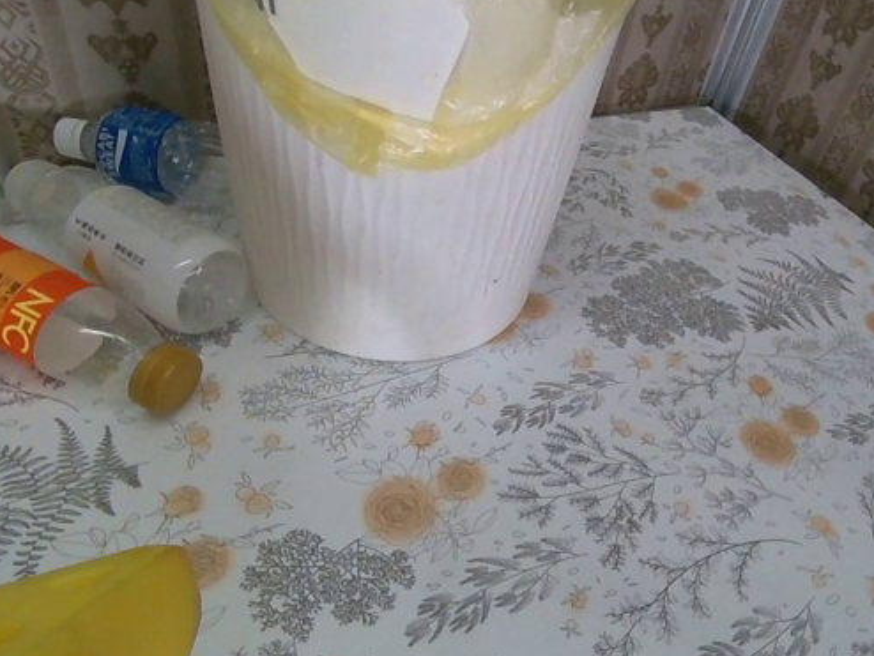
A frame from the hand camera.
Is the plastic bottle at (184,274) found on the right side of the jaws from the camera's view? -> No
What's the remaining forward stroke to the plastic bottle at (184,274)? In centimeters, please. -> The plastic bottle at (184,274) is 31.3 cm ahead.
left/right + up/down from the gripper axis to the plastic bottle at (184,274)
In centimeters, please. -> It's 20.8 cm to the left and 8.3 cm down in the gripper's frame.
